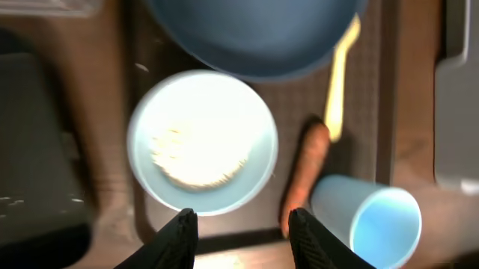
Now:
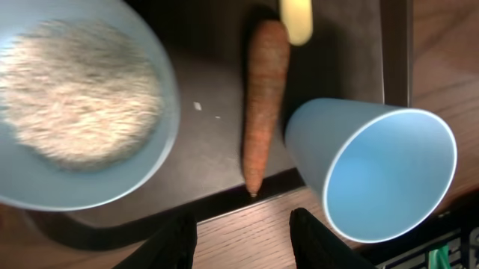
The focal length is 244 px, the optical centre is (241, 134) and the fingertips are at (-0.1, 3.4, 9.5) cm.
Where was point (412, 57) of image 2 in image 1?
[394, 159]
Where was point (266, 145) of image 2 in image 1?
[303, 199]
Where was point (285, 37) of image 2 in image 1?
[328, 136]
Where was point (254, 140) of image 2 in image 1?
[296, 194]
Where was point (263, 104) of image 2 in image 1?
[308, 171]
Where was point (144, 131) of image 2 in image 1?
[232, 174]
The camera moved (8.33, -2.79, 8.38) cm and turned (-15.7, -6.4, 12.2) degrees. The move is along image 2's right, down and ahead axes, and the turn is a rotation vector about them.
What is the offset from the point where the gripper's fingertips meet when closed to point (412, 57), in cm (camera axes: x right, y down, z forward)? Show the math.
Same point in image 1: (394, 159)
Lens distortion: small
Without the rotation = (394, 159) rotated by (15.7, 6.4, -12.2) degrees = (435, 51)
Parallax in x = 435 - 412 = 23 px
Pixels from centre = 435 - 241 = 194 px
Depth = (focal length * move right - pixels from centre * move ahead) / parallax = (244 * 8.33 - 194 * 8.38) / 23 = (2032.52 - 1625.72) / 23 = 406.8 / 23 = 17.7 cm
Right of the camera: about 12.5 cm
Down from the camera: about -5.7 cm
From the fingertips = (right, down, depth) - fingertips = (12.5, -5.7, 17.7) - (-0.1, 3.4, 9.5) = (12.6, -9.1, 8.2) cm
Between the fingers? no
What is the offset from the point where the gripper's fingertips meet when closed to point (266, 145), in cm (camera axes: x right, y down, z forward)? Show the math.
Same point in image 1: (303, 199)
Lens distortion: small
Without the rotation = (303, 199) rotated by (15.7, 6.4, -12.2) degrees = (336, 115)
Parallax in x = 336 - 266 = 70 px
Pixels from centre = 336 - 241 = 95 px
Depth = (focal length * move right - pixels from centre * move ahead) / parallax = (244 * 8.33 - 95 * 8.38) / 70 = (2032.52 - 796.1) / 70 = 1236.42 / 70 = 17.7 cm
Right of the camera = (x - centre x) * depth / focal length = (266 - 241) * 17.7 / 244 = 1.8 cm
Down from the camera = (y - centre y) * depth / focal length = (145 - 134) * 17.7 / 244 = 0.8 cm
From the fingertips = (right, down, depth) - fingertips = (1.8, 0.8, 17.7) - (-0.1, 3.4, 9.5) = (1.9, -2.6, 8.2) cm
Between the fingers? no
